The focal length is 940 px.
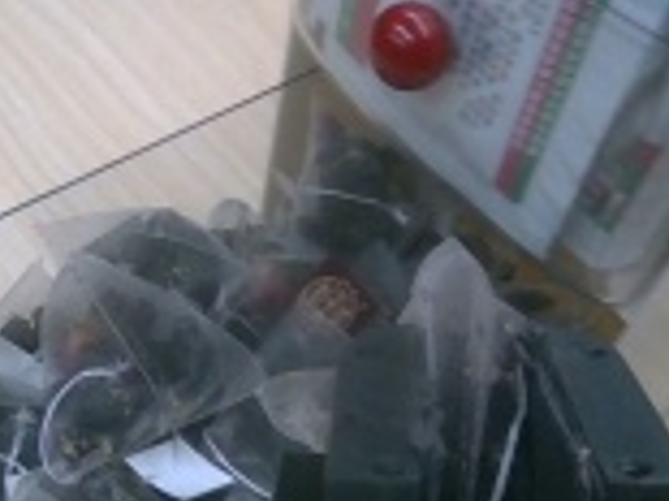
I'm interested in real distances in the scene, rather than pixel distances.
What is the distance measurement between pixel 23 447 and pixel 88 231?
5.7 centimetres

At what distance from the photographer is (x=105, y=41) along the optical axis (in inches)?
16.12

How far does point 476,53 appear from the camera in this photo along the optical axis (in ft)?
0.62

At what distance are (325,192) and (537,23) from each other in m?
0.09

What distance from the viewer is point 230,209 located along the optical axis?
26.1 cm

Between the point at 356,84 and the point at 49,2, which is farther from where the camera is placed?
the point at 49,2

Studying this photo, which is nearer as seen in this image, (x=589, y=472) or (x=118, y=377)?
(x=589, y=472)

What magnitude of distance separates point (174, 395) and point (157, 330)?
0.64 inches

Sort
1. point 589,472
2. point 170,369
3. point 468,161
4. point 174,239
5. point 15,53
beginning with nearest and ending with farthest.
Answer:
point 589,472
point 468,161
point 170,369
point 174,239
point 15,53

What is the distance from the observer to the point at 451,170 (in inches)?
8.23

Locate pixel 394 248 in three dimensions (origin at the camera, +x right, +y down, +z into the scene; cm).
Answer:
(1.7, 0.0, 25.6)

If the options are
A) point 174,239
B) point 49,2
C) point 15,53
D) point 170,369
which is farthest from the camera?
point 49,2

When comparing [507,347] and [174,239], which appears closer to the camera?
[507,347]

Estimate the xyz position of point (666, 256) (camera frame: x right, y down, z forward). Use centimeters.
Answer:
(6.6, 0.1, 18.4)

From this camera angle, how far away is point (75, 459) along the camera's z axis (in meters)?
0.21

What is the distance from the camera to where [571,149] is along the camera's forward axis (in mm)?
182

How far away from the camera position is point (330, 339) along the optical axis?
0.24 m

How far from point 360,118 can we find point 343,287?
0.04 meters

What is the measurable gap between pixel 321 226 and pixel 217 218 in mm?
29

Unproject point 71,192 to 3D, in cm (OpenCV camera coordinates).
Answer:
(-6.6, -1.4, 24.3)

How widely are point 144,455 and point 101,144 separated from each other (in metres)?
0.17

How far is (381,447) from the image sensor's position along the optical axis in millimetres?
81

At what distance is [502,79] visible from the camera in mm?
186
